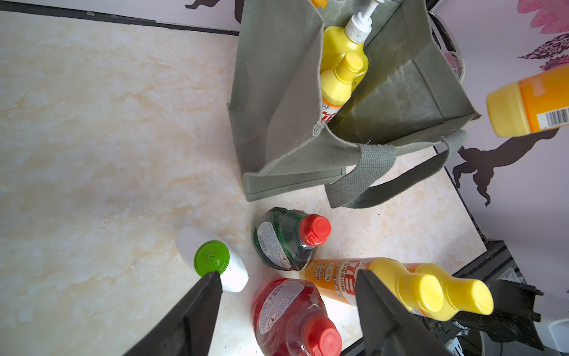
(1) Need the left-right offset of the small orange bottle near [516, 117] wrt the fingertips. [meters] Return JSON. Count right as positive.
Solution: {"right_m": 0.24}
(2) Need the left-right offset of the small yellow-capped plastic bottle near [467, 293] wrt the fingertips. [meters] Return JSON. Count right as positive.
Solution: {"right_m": 0.17}
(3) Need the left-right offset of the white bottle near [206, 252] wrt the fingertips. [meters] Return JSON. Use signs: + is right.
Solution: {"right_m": -0.07}
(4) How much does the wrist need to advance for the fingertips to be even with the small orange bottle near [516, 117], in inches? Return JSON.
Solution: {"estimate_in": 6}
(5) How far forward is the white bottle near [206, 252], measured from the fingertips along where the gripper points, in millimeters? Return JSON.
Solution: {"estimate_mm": 56}
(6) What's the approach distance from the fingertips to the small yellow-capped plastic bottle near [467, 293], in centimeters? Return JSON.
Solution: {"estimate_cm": 6}
